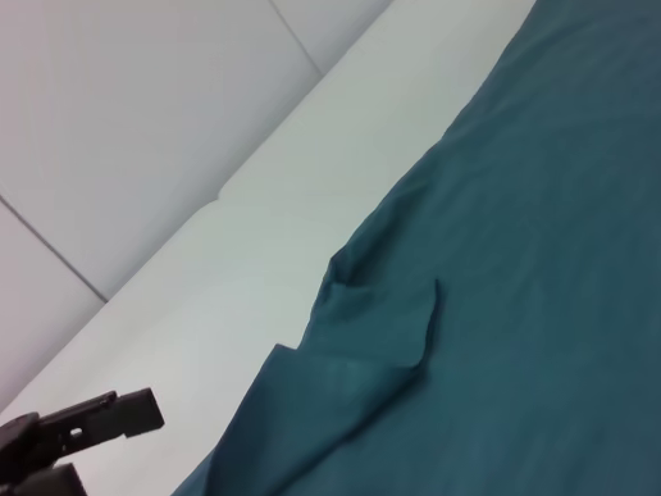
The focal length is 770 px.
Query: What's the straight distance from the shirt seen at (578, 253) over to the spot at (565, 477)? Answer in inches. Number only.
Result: 5.6
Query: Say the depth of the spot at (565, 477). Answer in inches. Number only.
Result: 12.6
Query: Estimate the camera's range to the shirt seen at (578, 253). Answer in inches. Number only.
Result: 16.5
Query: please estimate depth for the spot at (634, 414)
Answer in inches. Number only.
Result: 12.7
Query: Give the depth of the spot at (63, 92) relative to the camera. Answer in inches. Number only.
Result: 31.0
